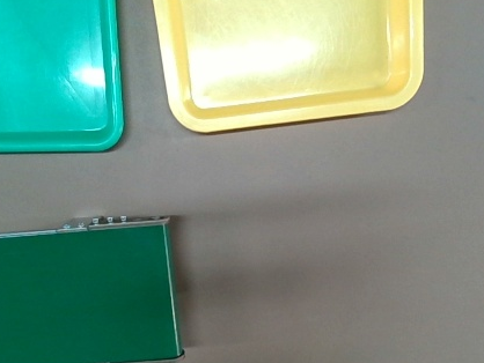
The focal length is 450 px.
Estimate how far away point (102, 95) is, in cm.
48.6
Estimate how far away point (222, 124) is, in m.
0.475
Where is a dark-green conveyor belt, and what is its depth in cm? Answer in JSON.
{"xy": [4, 302], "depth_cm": 47.3}
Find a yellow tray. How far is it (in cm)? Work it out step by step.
Pixel: (288, 35)
Opposite edges: (161, 49), (423, 49)
Apparent size = 423 - 161 = 262 px
Physical size: about 26.7 cm
Depth = focal length * physical size / apparent size = 450 * 26.7 / 262 = 45.9 cm
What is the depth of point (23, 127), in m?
0.493
